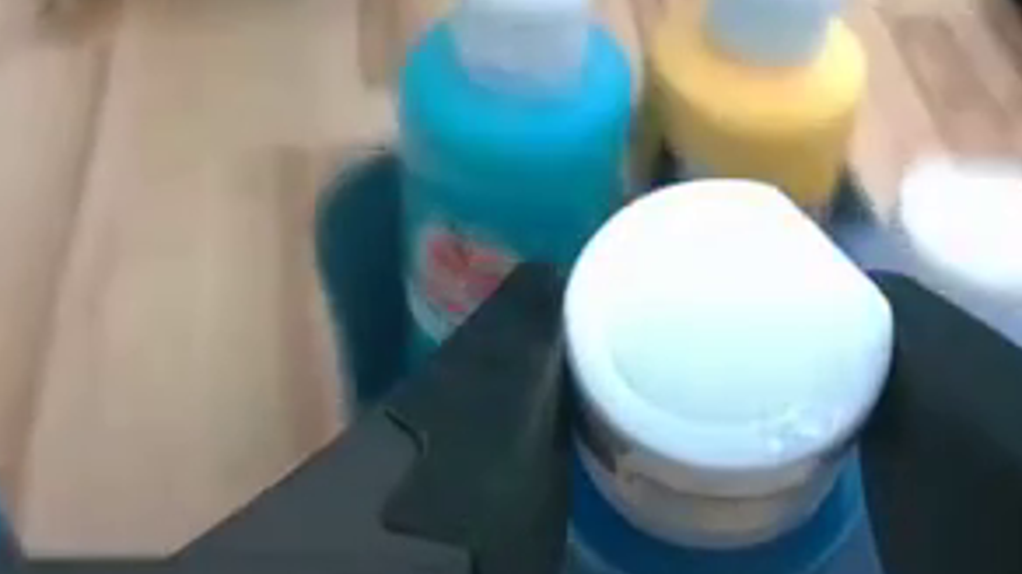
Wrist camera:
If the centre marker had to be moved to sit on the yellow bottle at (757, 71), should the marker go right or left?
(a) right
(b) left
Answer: a
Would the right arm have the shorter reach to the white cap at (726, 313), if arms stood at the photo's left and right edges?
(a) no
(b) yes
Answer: b
